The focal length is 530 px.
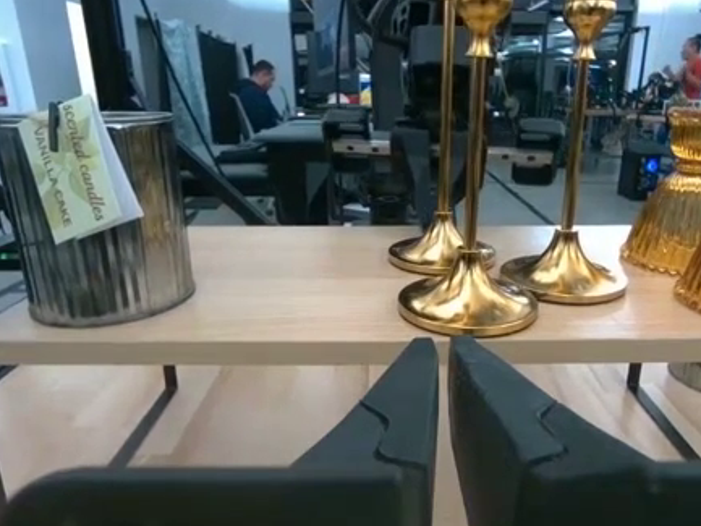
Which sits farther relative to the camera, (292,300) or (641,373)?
(641,373)

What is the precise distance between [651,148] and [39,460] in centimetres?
508.0

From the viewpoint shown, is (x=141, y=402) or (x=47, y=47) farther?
(x=47, y=47)

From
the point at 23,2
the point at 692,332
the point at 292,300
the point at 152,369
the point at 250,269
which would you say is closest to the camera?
the point at 692,332

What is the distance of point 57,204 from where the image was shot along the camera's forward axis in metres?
0.217

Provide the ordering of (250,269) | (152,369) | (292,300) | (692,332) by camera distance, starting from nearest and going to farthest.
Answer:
1. (692,332)
2. (292,300)
3. (250,269)
4. (152,369)

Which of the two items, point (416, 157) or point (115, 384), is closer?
point (416, 157)

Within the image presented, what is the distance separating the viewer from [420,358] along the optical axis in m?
0.091

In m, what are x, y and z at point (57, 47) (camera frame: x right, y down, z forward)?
(-2.500, -1.845, 4.720)

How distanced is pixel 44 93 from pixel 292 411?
5223 mm

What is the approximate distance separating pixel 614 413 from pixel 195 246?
1.136 feet

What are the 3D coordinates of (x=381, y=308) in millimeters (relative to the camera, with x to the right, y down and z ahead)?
(15, 22, 257)

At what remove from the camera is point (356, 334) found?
231mm

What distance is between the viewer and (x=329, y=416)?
1.371 feet

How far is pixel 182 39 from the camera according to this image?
4.537m

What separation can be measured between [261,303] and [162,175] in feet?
0.247

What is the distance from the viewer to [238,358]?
0.230 metres

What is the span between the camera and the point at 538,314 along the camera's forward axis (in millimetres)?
238

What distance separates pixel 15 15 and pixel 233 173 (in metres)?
4.367

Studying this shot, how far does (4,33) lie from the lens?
4442 millimetres

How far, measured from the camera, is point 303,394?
45.1 centimetres

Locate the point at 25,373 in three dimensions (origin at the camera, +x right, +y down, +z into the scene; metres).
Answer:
(-0.299, 0.102, 0.508)

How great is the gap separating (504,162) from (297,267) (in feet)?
0.650
